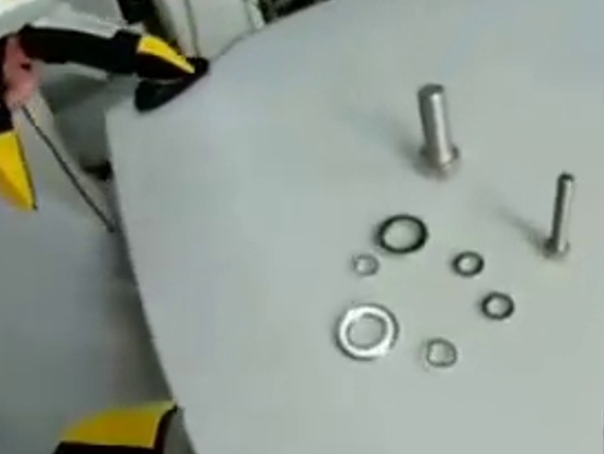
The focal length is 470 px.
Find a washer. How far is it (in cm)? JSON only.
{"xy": [361, 351], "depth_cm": 24.8}
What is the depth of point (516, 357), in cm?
22.6
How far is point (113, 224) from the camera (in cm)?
39.5
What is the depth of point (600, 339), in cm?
22.1
